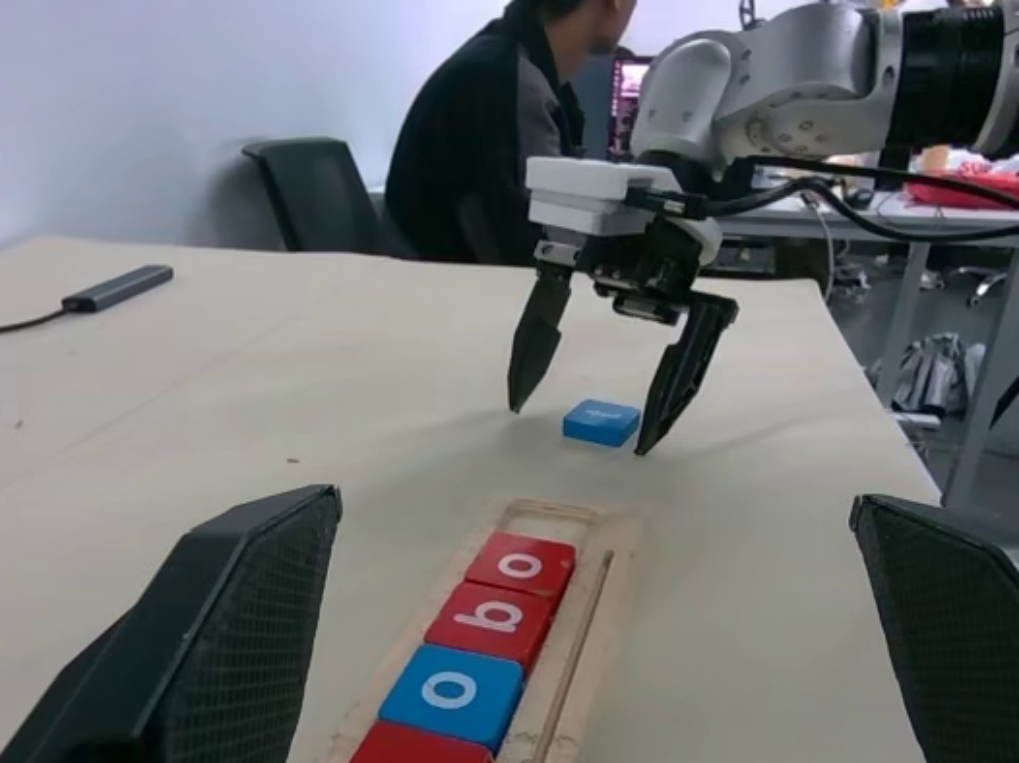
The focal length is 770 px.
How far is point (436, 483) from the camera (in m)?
0.37
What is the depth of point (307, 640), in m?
0.09
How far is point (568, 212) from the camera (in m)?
0.35
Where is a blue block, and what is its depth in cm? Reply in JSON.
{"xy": [452, 692], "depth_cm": 22.2}
